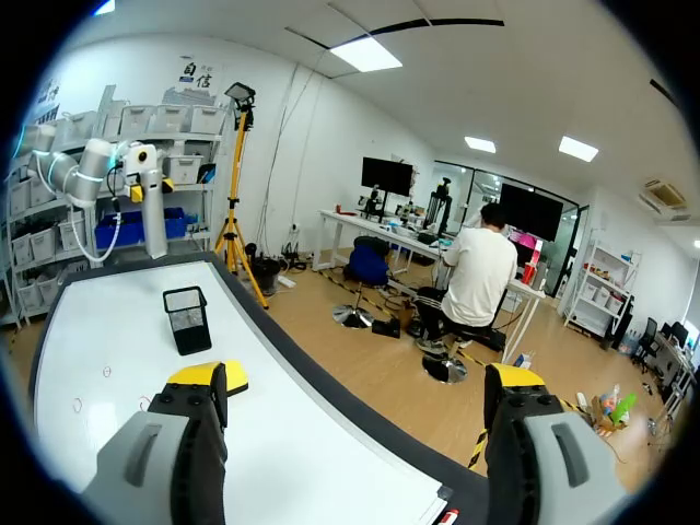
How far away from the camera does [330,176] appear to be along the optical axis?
320.0cm

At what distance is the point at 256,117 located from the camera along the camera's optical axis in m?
2.057

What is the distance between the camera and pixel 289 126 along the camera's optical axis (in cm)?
240.9

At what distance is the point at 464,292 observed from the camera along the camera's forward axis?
1.255 m

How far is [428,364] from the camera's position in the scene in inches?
60.51

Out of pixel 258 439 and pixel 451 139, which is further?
pixel 451 139

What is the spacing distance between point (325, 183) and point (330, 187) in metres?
0.128

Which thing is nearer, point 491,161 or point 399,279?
point 399,279

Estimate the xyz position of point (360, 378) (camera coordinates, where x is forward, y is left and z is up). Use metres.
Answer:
(1.356, -0.030, -0.710)

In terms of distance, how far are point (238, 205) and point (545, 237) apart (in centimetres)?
309.6

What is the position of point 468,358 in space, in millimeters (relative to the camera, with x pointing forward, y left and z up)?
(1691, -962, -769)

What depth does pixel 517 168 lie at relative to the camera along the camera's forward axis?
162.61 inches

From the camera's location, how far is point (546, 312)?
3.085 meters

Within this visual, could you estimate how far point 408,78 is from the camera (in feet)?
7.094

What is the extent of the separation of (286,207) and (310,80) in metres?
1.819

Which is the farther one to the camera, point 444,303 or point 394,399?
point 444,303

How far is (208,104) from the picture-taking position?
134.3cm

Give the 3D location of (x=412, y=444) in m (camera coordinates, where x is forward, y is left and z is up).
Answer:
(0.259, -0.084, -0.260)

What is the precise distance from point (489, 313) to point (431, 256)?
671 mm

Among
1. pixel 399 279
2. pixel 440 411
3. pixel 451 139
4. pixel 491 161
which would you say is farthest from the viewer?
pixel 491 161

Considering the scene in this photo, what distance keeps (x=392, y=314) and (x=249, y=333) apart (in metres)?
1.910

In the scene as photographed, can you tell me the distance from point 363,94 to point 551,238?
10.897 ft

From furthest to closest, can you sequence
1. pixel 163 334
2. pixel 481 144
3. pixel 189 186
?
pixel 481 144, pixel 189 186, pixel 163 334
